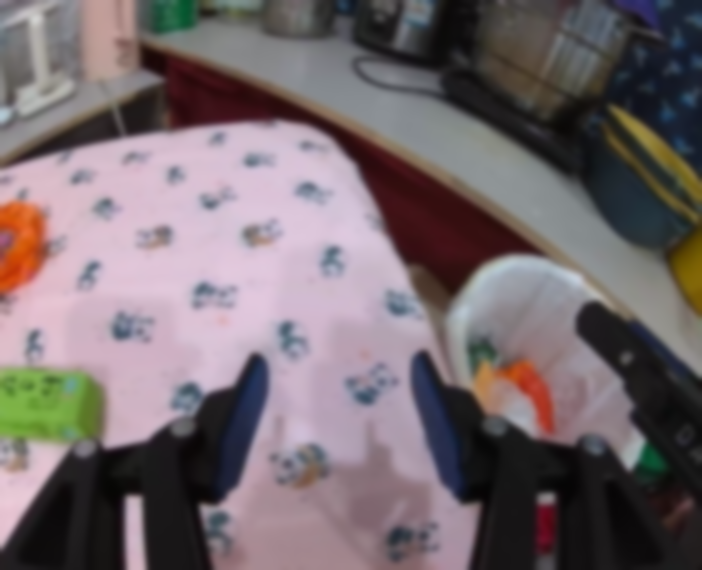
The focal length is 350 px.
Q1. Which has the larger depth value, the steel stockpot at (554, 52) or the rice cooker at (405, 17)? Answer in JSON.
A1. {"answer": "rice cooker"}

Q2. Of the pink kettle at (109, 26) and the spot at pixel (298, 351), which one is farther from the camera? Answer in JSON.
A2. {"answer": "pink kettle at (109, 26)"}

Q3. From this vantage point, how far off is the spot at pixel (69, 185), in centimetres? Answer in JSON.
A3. {"answer_cm": 30}

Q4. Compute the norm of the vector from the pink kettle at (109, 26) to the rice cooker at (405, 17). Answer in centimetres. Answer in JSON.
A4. {"answer_cm": 61}

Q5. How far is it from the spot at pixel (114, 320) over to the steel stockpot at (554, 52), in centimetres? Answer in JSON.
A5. {"answer_cm": 63}

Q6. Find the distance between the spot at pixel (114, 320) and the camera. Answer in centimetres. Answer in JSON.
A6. {"answer_cm": 23}

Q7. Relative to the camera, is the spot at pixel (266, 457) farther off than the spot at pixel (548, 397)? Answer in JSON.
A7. {"answer": false}

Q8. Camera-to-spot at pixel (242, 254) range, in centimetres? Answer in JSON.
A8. {"answer_cm": 29}

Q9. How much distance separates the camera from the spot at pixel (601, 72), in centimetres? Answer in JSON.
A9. {"answer_cm": 37}

